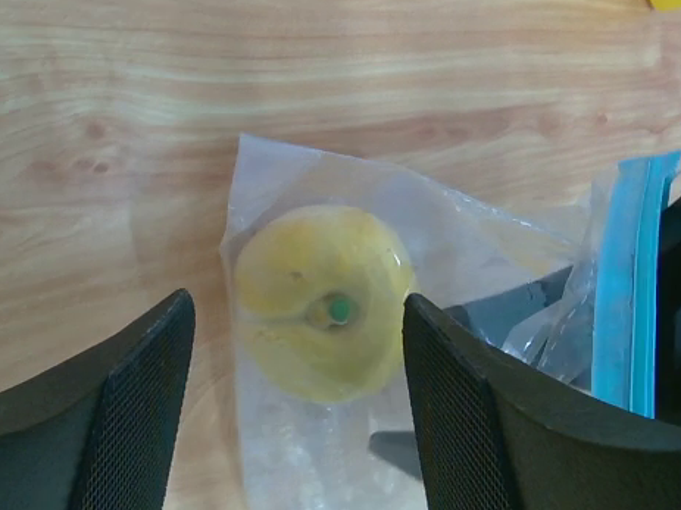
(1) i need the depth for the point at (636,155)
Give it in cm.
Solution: 35.0 cm
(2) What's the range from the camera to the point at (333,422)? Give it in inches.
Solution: 9.1 in
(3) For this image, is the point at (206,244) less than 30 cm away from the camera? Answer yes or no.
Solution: yes
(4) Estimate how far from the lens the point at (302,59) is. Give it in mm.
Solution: 208 mm
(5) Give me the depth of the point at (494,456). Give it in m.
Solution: 0.082 m
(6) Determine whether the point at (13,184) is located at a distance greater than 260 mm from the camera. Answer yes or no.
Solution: no
